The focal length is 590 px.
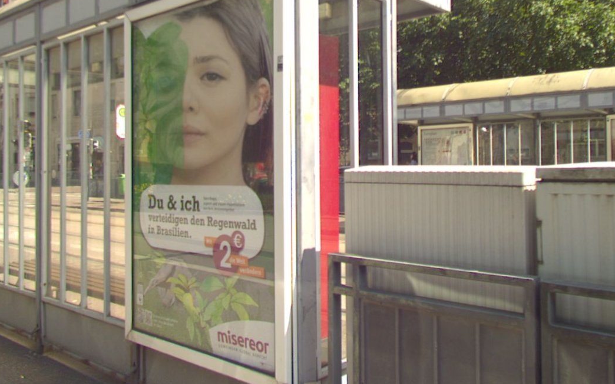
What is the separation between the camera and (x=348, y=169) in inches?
112

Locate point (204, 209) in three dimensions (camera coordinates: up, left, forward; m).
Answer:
(-0.52, 3.17, 17.99)

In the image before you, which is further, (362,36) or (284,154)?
(362,36)

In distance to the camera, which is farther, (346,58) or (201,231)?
(201,231)

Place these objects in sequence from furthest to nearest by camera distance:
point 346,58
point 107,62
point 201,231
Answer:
point 201,231 → point 107,62 → point 346,58

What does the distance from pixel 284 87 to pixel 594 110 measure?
32.0 feet

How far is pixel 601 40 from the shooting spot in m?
18.7

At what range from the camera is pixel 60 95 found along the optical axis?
397cm

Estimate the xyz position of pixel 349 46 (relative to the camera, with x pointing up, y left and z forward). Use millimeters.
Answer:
(669, -194, 2737)

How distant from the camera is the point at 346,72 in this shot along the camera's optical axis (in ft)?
8.91

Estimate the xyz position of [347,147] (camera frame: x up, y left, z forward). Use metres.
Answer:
(0.21, -0.19, 2.78)

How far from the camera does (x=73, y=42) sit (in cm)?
396

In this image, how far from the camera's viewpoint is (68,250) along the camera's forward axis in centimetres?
1049

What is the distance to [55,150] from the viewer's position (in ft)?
12.9

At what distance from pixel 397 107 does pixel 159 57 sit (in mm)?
1297

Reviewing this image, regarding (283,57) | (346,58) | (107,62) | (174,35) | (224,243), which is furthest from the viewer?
(224,243)

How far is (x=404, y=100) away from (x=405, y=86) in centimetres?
7

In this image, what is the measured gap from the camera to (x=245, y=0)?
8.81ft

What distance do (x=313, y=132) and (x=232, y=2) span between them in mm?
751

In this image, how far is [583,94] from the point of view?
9.61 meters

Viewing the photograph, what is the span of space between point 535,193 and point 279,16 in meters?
1.28

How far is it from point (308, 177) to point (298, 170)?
65 millimetres

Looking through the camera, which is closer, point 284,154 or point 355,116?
point 284,154
